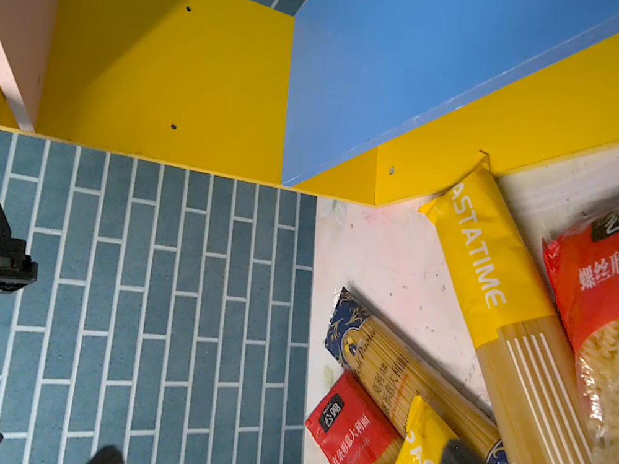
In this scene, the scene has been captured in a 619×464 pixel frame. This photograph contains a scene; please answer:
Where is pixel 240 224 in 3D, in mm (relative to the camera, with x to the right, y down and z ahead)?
(-119, -11, 704)

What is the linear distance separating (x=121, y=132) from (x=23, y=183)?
261mm

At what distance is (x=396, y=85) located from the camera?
1.037ft

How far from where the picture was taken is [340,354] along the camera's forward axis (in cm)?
53.9

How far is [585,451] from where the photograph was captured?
0.28m

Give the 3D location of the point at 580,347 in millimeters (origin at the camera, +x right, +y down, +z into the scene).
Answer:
(168, 67, 281)

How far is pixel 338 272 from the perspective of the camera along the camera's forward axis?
62.2 cm

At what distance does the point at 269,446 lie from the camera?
26.88 inches

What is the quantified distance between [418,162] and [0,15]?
40.0 cm

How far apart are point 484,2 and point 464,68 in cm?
3.6

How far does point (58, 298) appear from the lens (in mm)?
556

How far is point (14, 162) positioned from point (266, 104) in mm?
370

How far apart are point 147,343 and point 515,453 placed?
1.578 feet

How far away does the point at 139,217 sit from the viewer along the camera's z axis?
62.4 cm

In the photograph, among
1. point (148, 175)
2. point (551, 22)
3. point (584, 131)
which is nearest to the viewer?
point (551, 22)

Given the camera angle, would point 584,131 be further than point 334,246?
No

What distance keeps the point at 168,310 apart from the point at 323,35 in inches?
16.85

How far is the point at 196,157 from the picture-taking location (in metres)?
0.44

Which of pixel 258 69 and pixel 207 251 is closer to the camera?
pixel 258 69

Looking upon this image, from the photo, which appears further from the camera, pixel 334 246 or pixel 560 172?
pixel 334 246

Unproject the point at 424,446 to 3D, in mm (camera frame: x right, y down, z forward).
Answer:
(95, 171, 370)

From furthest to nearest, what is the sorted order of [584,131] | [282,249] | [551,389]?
1. [282,249]
2. [584,131]
3. [551,389]

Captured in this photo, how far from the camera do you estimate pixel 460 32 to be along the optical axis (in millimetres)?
269
